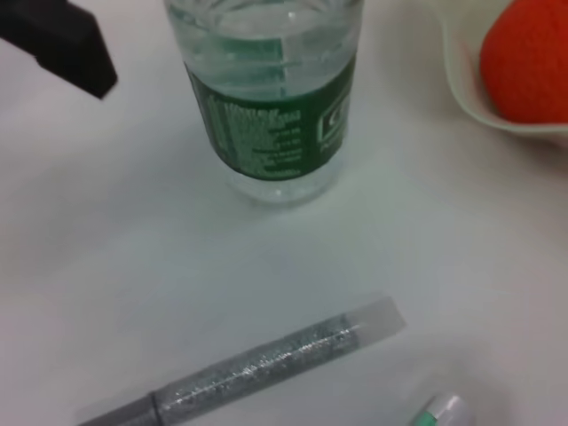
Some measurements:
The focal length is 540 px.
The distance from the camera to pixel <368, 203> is 0.238 m.
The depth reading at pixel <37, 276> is 0.229 m.
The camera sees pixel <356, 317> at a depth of 0.215 m.
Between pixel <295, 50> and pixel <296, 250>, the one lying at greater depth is pixel <296, 250>.
